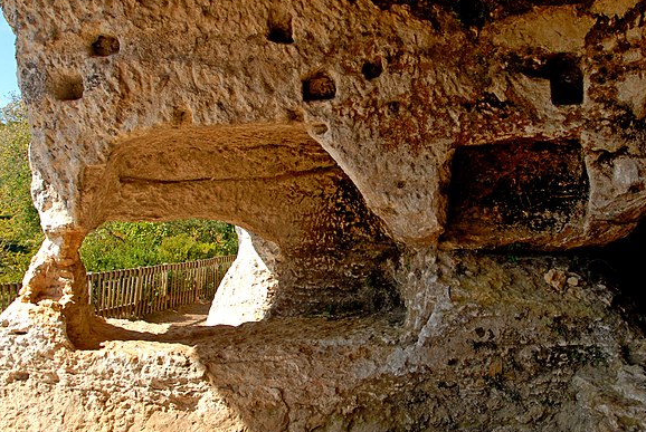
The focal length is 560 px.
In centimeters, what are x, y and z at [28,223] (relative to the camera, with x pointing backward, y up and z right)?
(-1349, -18, -669)

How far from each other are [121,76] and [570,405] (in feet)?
12.2

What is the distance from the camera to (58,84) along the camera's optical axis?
4.13 m

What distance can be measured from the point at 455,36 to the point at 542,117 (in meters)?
0.83

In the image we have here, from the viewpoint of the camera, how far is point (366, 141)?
12.5 feet

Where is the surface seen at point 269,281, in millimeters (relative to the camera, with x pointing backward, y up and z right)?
(-6489, -750, -594)

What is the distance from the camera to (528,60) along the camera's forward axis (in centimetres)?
375

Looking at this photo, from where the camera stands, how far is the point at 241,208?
560 cm

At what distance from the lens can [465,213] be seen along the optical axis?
13.6ft

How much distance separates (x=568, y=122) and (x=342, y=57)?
1578mm

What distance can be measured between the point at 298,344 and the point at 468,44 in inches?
96.3

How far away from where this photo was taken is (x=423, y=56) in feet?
12.4

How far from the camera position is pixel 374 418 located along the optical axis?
3.88 metres

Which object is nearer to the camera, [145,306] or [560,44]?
[560,44]

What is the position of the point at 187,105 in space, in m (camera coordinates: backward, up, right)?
(-3.90, 0.75, -0.91)

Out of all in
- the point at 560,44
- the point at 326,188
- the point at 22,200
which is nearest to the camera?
the point at 560,44

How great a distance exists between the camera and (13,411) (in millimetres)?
4332

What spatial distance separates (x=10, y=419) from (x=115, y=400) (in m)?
0.79

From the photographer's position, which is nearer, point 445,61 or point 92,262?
point 445,61

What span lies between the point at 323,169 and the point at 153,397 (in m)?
2.47

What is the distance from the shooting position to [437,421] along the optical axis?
3.81 metres

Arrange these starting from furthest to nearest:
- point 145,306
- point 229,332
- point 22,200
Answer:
1. point 22,200
2. point 145,306
3. point 229,332

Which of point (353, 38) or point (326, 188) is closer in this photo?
point (353, 38)
